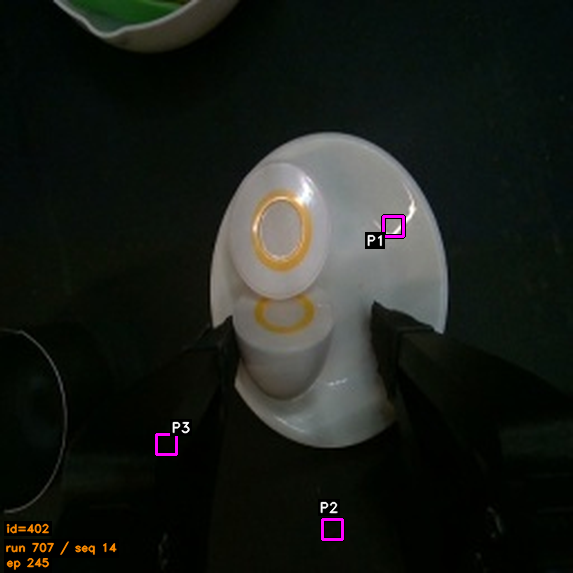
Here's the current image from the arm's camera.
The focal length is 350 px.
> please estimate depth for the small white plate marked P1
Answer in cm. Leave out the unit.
15.7
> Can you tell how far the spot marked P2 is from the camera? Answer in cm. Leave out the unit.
15.5
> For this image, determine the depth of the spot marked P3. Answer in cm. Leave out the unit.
7.6
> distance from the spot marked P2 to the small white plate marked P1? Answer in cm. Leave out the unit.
10.4
